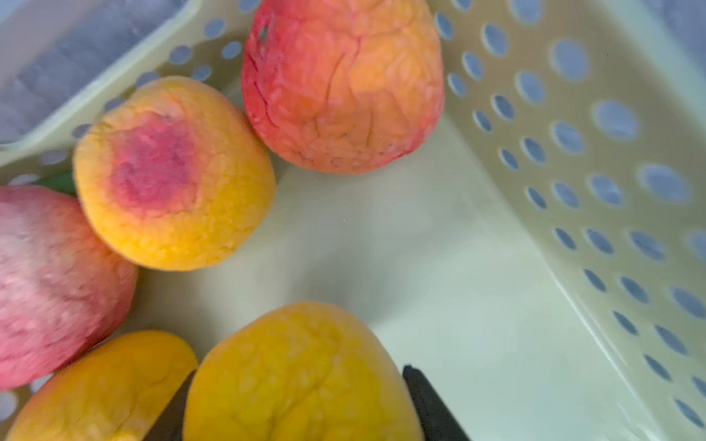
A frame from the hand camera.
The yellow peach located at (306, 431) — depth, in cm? About 6.7 centimetres
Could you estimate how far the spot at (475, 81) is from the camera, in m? About 0.110 metres
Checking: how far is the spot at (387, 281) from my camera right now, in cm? About 14.2 centimetres
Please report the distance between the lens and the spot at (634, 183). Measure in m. About 0.086 metres
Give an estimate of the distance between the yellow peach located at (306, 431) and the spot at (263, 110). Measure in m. About 0.077 metres
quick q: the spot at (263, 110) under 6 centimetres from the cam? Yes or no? No
